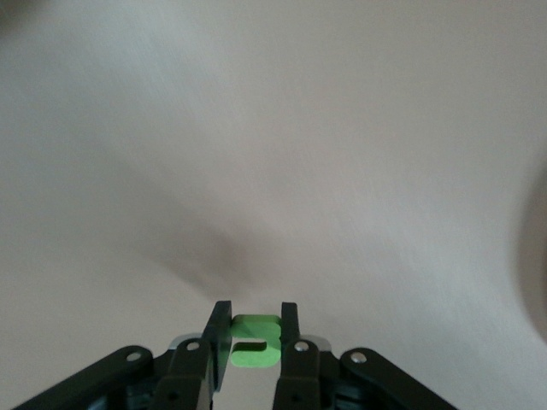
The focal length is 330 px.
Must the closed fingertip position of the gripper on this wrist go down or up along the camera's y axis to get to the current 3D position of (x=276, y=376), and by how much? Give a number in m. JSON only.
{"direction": "down", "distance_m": 0.047}

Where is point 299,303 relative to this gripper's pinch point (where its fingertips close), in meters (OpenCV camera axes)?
(0.025, -0.002, 0.046)

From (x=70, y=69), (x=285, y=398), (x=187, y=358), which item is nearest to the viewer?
(x=285, y=398)

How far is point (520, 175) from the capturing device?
0.205 m

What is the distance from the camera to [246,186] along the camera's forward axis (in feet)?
0.659

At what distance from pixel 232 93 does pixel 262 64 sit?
2.4 centimetres

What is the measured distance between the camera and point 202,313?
20.9 centimetres

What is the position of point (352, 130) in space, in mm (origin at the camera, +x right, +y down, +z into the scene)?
(46, -47, 199)

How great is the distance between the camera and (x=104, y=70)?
7.52 inches

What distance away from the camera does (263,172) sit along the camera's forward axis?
200 mm

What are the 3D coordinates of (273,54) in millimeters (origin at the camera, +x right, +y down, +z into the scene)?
(-1, -90, 193)

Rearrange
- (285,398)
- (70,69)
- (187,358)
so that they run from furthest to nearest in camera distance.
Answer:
(70,69) > (187,358) > (285,398)

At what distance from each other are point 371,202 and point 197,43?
14.0 centimetres

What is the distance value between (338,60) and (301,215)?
3.73 inches

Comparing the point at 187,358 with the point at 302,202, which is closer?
the point at 187,358

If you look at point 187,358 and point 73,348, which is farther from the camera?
point 73,348

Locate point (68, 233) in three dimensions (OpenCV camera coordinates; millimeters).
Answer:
(-127, 15, 201)

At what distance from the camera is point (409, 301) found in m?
0.212

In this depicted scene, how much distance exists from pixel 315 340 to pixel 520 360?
0.466 ft

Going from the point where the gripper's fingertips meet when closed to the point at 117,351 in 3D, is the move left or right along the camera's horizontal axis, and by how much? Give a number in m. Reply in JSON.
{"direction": "left", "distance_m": 0.044}

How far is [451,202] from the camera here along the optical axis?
0.675ft

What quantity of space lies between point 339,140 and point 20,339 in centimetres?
23.5

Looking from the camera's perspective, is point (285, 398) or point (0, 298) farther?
point (0, 298)

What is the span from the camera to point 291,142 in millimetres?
199

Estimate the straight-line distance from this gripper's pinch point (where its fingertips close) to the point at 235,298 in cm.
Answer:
4.7

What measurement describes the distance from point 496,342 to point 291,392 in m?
0.196

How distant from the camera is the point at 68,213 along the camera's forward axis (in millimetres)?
200
